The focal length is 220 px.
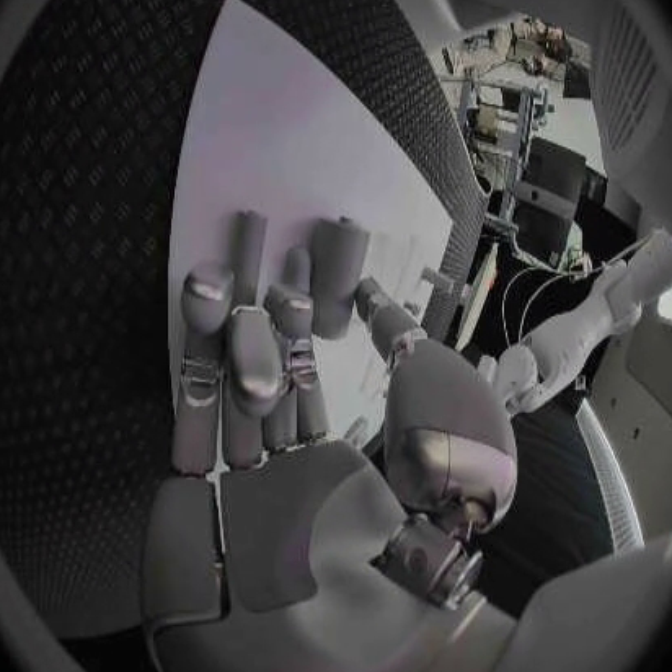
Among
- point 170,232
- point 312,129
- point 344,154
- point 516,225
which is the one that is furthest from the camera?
point 516,225

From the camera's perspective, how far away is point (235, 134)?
0.247 ft

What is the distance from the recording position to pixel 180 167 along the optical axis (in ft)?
0.214

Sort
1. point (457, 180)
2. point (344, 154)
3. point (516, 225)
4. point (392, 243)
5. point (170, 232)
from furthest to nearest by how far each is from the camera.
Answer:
point (516, 225) > point (457, 180) > point (392, 243) > point (344, 154) > point (170, 232)

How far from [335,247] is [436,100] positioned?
21.0cm

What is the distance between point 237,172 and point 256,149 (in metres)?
0.014

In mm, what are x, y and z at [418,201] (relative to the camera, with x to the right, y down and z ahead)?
(94, -120, 219)

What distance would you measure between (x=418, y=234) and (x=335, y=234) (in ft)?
0.546

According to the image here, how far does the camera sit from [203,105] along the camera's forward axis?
6.0cm

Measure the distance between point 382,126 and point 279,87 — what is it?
0.095m

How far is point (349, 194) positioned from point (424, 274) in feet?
0.609

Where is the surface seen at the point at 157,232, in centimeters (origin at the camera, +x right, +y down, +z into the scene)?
(-7.8, -3.5, 7.2)

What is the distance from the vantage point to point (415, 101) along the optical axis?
0.153 metres

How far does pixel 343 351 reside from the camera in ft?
0.716

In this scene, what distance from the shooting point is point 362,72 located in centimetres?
10.5

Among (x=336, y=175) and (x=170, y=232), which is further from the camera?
(x=336, y=175)

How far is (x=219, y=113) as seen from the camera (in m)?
0.066

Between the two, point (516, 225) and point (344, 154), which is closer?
point (344, 154)

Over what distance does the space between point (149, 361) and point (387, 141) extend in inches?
8.04

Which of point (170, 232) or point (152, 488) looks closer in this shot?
point (170, 232)

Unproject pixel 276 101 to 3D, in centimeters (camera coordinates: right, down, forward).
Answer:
(-2.9, -9.1, 8.0)

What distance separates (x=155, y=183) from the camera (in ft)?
0.208

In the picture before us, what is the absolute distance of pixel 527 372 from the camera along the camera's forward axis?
0.314 m
